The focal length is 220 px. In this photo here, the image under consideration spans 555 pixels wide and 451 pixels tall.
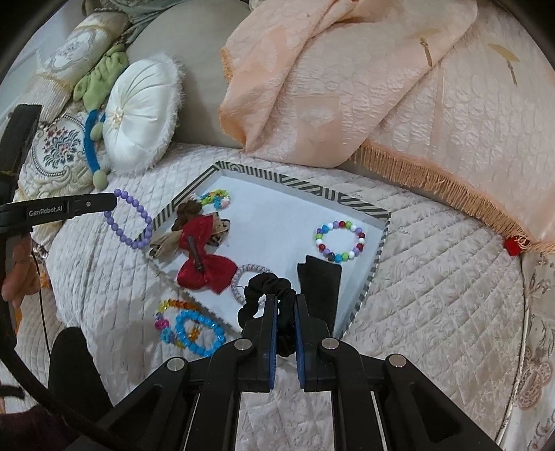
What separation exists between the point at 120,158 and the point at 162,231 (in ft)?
1.193

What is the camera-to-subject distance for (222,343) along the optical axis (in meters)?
0.214

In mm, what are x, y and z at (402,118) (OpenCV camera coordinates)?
(185, -166, 261)

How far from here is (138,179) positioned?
1.680 ft

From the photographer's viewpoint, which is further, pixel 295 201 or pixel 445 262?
pixel 295 201

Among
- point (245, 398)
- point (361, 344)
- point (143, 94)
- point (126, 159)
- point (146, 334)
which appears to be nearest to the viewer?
point (245, 398)

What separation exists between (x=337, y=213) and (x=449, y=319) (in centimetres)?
22.5

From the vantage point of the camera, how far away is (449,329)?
18.2 cm

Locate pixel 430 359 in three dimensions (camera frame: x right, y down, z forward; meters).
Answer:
(0.176, 0.148, 0.167)

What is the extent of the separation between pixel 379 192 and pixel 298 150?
0.553ft

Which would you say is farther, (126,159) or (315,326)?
(126,159)

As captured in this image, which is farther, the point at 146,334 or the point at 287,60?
the point at 287,60

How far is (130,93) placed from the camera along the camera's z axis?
1.357 feet

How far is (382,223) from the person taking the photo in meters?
0.287

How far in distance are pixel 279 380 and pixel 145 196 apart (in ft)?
1.547

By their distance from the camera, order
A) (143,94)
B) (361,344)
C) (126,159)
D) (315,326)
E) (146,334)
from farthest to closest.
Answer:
(126,159) → (143,94) → (146,334) → (361,344) → (315,326)

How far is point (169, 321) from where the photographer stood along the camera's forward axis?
0.240 metres

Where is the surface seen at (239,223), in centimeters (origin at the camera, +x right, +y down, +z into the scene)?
(-5.9, -0.3, 33.4)

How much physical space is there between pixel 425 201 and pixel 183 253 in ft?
1.383

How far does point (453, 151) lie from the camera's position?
0.241 meters

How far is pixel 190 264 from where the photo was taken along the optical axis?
272 millimetres

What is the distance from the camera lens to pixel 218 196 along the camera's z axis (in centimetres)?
37.0

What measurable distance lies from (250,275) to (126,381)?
9.38 inches
